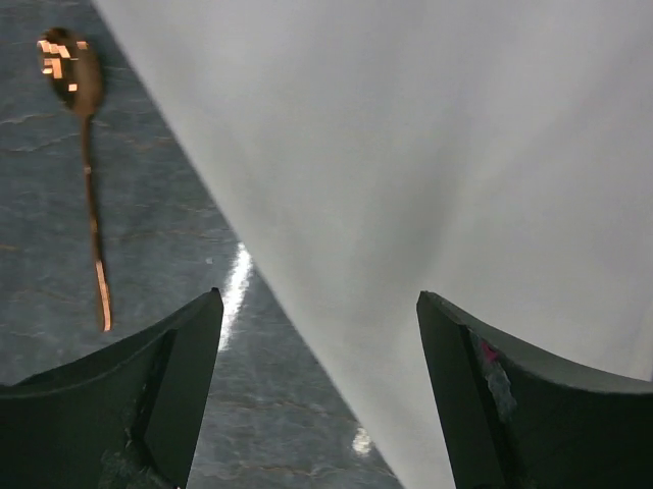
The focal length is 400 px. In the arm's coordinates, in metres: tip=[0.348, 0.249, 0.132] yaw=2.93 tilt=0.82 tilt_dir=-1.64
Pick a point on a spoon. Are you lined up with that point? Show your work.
Spoon: pixel (68, 61)
Where the gripper would land, going straight down: (348, 267)
Error right in the image ≈ -0.178 m
Error up in the image ≈ 0.135 m
Image right, in the arm's axes = (cos(yaw), sin(yaw)) = (cos(2.93), sin(2.93)) = (-0.978, 0.210)
Image up, in the arm's axes = (-sin(yaw), cos(yaw)) = (-0.210, -0.978)
Move = error right × image right + error up × image up = -0.178 × (-0.978, 0.210) + 0.135 × (-0.210, -0.978) = (0.146, -0.169) m
New position = tip + move = (0.348, 0.249) + (0.146, -0.169) = (0.494, 0.080) m
Length of the move = √(0.146² + (-0.169)²) = 0.223 m
Lined up (within 0.02 m)? 0.223 ≥ 0.02, so no
